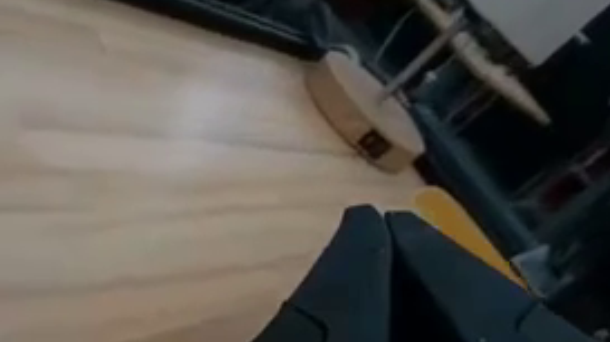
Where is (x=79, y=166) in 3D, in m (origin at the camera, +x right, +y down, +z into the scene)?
(-0.111, -0.003, 0.358)

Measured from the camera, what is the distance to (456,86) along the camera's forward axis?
308.7 centimetres

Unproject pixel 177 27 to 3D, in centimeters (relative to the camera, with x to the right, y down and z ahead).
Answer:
(-9.9, -11.2, 56.1)

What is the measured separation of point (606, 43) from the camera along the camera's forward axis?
10.540ft

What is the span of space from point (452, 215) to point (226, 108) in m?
0.200

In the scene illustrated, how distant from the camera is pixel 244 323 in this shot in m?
0.373

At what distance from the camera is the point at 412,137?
2.415 ft

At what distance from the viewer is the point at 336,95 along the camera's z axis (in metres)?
0.681

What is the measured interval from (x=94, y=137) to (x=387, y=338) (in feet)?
1.106

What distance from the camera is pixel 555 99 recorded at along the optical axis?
329.4 centimetres

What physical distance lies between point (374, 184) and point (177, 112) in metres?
0.237

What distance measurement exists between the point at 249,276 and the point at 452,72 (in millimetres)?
2750

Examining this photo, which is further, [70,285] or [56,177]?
[56,177]

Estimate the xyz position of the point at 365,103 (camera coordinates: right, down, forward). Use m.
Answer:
(0.058, -0.065, 0.693)

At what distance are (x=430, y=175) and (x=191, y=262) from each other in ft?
1.518

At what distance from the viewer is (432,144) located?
0.857m

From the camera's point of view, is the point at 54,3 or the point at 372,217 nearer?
the point at 372,217

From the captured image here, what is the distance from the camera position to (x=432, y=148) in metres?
0.844

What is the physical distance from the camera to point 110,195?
0.361 m

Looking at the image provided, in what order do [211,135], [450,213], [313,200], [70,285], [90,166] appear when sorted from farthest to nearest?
[450,213]
[313,200]
[211,135]
[90,166]
[70,285]

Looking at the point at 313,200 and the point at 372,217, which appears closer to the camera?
the point at 372,217

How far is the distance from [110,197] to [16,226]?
64mm

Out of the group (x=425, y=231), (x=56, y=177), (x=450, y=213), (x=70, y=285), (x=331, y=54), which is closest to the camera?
(x=425, y=231)
